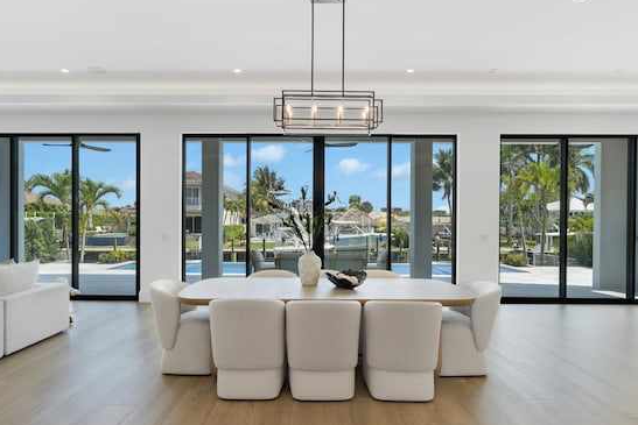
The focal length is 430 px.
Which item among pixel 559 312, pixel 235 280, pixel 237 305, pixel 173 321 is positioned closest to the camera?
pixel 237 305

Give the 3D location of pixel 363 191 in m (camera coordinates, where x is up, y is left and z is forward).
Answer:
(0.31, -0.66, 6.46)

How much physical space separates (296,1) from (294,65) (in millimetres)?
1483

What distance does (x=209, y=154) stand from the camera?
6.50m

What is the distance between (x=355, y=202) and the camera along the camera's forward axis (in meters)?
6.45

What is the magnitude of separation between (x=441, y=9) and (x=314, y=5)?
3.53 feet

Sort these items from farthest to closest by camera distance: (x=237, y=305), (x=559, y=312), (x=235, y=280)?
(x=559, y=312) > (x=235, y=280) > (x=237, y=305)

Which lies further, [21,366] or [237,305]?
[21,366]

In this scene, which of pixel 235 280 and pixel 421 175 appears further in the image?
pixel 421 175

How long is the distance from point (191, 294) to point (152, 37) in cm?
265

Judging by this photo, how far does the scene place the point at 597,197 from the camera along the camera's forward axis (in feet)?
21.2

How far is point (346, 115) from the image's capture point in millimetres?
4520

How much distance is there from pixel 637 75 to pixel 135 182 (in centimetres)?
678

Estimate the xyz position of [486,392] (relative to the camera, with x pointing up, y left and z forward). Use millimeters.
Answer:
(-1276, -1183, 3037)

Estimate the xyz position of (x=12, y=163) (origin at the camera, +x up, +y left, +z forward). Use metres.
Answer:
(0.73, 4.61, 6.44)

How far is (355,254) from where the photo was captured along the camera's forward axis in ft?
21.3

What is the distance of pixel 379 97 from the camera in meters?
5.83

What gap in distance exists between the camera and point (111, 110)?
607 centimetres

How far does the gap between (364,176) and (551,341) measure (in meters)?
3.25

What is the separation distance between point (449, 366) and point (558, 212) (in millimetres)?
4144

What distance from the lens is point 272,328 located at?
275cm

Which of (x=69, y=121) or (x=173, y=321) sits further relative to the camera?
(x=69, y=121)

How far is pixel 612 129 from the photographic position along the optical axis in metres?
6.34
